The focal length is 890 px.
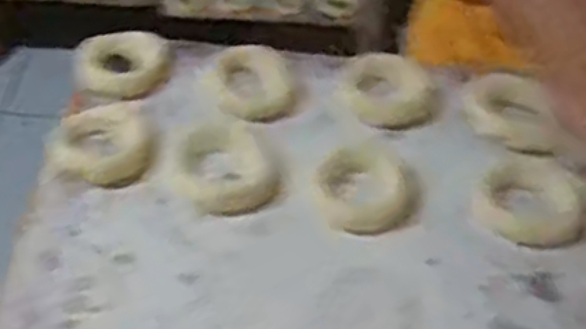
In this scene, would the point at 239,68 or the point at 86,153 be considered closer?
the point at 86,153

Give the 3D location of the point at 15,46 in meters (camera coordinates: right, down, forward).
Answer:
(-0.614, -0.262, 1.920)

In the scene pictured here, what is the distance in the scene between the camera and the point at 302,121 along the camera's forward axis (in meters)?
0.702

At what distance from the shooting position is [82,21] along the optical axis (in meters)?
1.918

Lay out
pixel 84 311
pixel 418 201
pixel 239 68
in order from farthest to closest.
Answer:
pixel 239 68 > pixel 418 201 > pixel 84 311

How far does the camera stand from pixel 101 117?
0.680m

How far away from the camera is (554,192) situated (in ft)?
2.152

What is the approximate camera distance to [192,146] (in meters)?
0.678

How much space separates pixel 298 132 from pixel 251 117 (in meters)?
0.040

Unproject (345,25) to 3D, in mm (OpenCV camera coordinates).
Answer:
(111, -295, 1888)

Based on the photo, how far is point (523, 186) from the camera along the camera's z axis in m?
0.664

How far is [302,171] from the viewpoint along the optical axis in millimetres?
667

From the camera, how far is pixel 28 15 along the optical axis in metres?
1.911

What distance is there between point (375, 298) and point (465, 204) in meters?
0.104

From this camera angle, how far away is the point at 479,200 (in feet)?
2.164

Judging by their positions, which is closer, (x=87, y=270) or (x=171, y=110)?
(x=87, y=270)

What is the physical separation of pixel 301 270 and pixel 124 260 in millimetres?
121

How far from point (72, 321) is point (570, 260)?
33.7 cm

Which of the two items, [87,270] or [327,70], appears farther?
[327,70]

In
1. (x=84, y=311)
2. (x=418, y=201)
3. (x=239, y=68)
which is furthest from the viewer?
(x=239, y=68)

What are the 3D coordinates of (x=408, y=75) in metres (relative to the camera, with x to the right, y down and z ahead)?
(0.094, -0.074, 0.735)

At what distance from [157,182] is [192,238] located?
0.188 ft

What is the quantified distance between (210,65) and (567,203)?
29.9 centimetres
